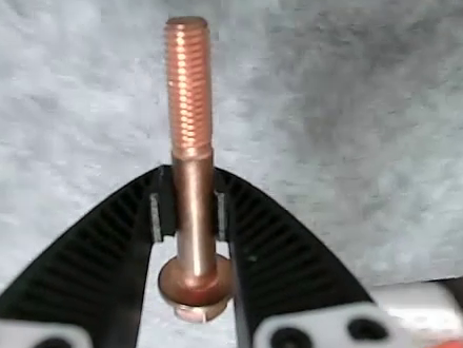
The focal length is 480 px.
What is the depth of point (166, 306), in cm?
21.6
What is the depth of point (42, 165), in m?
0.18
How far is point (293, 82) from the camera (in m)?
0.16
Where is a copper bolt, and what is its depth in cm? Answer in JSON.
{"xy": [194, 282], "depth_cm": 12.5}
